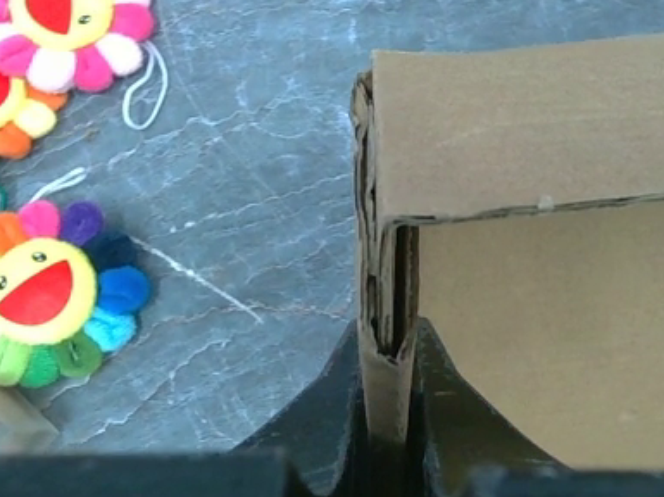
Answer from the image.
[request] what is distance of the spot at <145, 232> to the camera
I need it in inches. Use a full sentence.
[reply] In camera coordinates, the spot at <145, 232> has a depth of 11.1 inches.
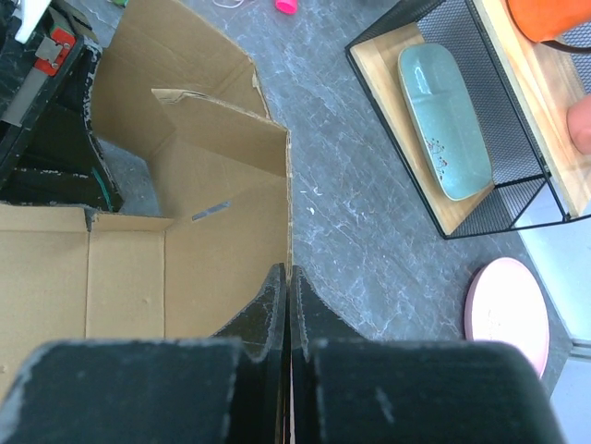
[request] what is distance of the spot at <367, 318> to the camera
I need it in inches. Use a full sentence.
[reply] In camera coordinates, the spot at <367, 318> has a depth of 16.8 inches.
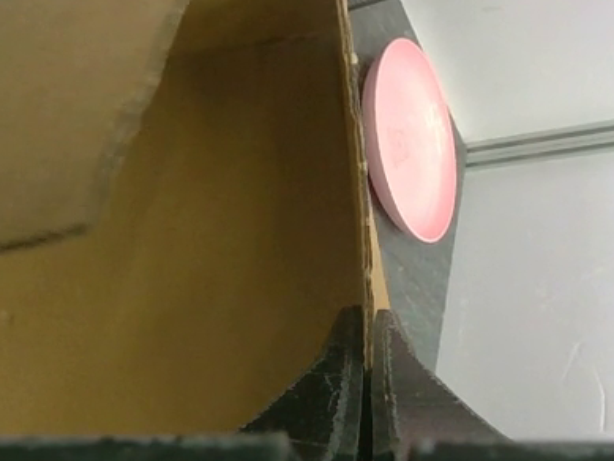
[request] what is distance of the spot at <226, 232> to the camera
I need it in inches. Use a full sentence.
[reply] In camera coordinates, the spot at <226, 232> has a depth of 7.1 inches.
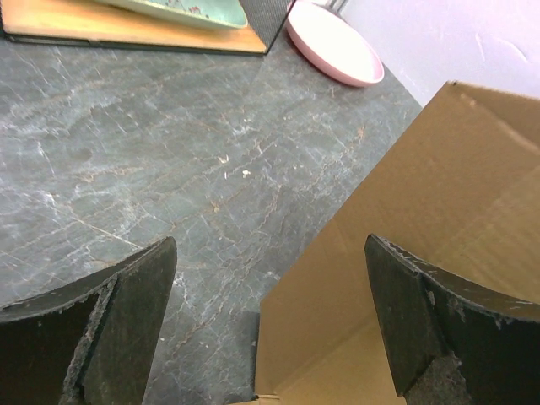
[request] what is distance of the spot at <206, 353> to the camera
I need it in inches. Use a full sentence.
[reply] In camera coordinates, the spot at <206, 353> has a depth of 8.4 inches.
